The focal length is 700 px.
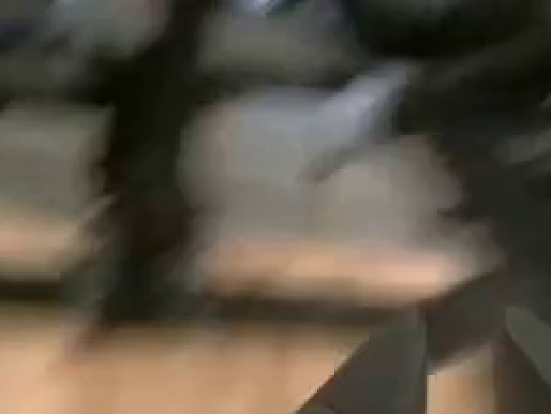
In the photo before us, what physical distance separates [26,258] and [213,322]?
0.689ft

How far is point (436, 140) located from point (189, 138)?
1.155ft

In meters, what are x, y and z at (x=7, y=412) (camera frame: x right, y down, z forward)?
(-0.209, 0.165, 0.597)

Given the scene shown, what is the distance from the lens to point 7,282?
0.731 m

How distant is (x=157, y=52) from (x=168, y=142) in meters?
0.078

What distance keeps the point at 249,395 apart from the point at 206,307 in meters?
0.119

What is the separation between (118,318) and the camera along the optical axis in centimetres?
71.7

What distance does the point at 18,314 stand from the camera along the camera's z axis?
0.709m

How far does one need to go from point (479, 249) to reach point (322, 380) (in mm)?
421

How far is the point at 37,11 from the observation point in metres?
1.282

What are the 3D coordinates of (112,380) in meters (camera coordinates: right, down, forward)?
(-0.140, 0.154, 0.647)

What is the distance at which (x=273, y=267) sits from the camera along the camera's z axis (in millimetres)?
854

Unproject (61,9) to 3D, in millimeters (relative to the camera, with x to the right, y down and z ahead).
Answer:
(-367, -346, 1310)

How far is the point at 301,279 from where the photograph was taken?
83.9 cm

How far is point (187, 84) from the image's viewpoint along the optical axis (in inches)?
23.87

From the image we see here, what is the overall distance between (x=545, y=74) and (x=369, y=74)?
94 millimetres

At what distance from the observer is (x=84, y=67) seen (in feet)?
3.897

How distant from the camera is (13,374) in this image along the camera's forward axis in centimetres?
63.5
